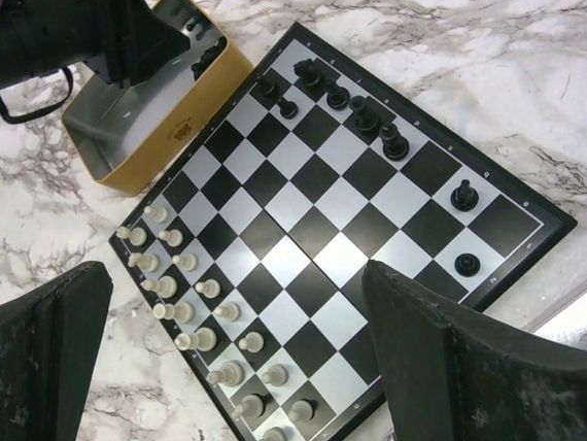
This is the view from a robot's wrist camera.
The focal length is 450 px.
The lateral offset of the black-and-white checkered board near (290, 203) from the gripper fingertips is 4 cm right.
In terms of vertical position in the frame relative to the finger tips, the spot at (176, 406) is further down.
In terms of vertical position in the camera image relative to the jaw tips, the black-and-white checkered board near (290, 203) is further up.
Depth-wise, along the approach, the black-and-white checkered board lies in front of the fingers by 17 cm.
